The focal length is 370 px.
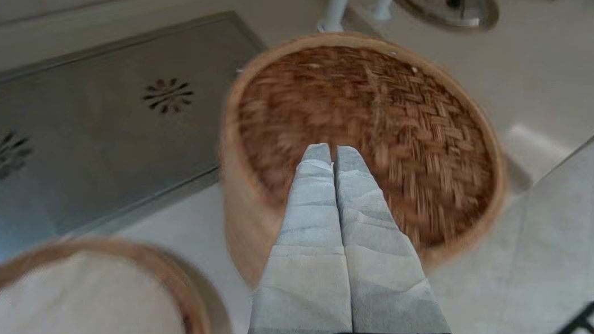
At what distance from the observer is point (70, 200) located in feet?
1.704

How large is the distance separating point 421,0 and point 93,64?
761 millimetres

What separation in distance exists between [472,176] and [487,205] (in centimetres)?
3.6

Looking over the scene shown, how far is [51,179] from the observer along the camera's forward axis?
1.742ft

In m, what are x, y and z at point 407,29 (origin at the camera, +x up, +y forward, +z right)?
(0.315, 0.834, 0.254)

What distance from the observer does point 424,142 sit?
14.16 inches

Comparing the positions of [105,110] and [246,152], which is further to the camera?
[105,110]

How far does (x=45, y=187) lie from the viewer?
52.3 centimetres

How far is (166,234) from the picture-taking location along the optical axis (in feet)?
1.655

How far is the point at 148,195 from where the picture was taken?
0.545 m

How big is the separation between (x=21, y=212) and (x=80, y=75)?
0.265 metres

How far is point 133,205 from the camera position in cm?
52.4

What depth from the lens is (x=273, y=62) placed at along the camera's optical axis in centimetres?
39.2

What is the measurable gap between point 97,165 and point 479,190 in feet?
1.714

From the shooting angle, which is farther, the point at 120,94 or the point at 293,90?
the point at 120,94

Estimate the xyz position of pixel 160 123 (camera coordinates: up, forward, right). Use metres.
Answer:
(0.075, 0.621, -0.231)
